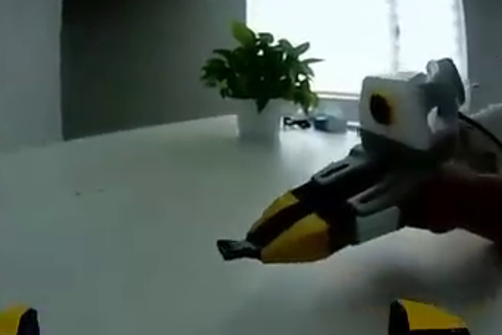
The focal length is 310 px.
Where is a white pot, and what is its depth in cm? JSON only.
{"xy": [256, 127], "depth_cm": 94.4}
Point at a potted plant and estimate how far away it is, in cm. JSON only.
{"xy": [266, 72], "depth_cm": 85.6}
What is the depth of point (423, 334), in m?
0.07
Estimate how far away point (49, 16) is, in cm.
234.2
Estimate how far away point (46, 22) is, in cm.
232.9
